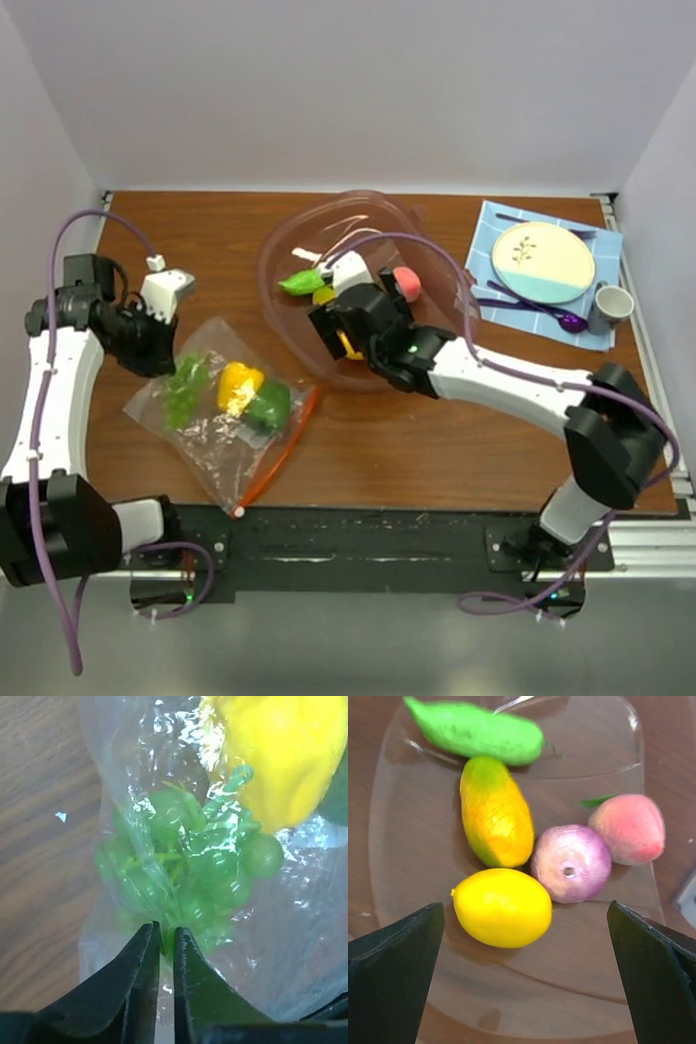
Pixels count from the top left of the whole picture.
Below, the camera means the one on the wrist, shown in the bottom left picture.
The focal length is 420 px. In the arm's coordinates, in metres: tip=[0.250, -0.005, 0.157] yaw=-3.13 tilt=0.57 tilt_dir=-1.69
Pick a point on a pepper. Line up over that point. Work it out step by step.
Pepper: at (282, 728)
Where the gripper would land: (157, 843)
Offset right in the picture: about 0.058 m
Offset up in the picture: about 0.073 m
Picture right, in the arm's axes = (cos(yaw), sin(yaw)) = (cos(-3.13), sin(-3.13)) = (-1.000, -0.012)
Picture up, in the arm's axes = (-sin(yaw), cos(yaw)) = (0.012, -1.000)
Move = offset right * picture right + offset up * picture up = 0.058 * (-1.000, -0.012) + 0.073 * (0.012, -1.000) = (-0.057, -0.074) m
New position = tip + move = (0.250, -0.005) + (-0.057, -0.074) = (0.193, -0.079) m
Length of the move = sqrt((-0.057)^2 + (-0.074)^2) = 0.093 m
Lined up before moving (within 0.02 m)? 0.093 >= 0.02, so no
